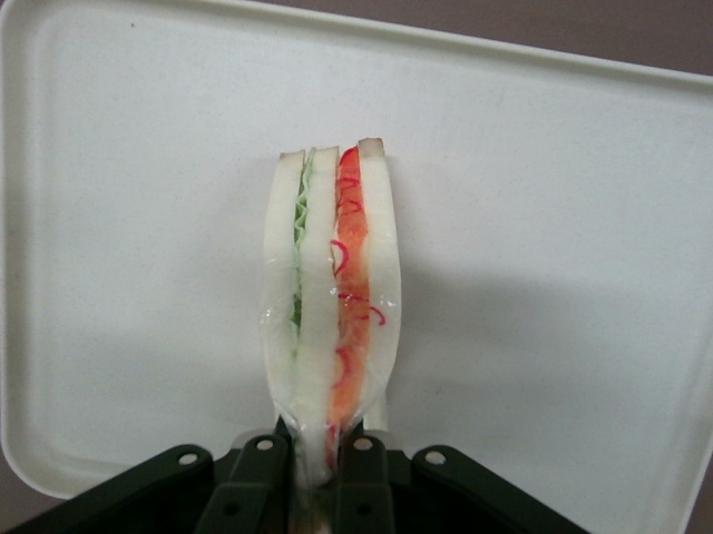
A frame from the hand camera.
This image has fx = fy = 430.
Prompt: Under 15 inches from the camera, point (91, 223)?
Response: Yes.

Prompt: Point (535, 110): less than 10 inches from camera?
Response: Yes.

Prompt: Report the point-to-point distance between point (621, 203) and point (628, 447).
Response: 5.3 inches.

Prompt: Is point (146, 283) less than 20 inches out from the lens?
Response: Yes.

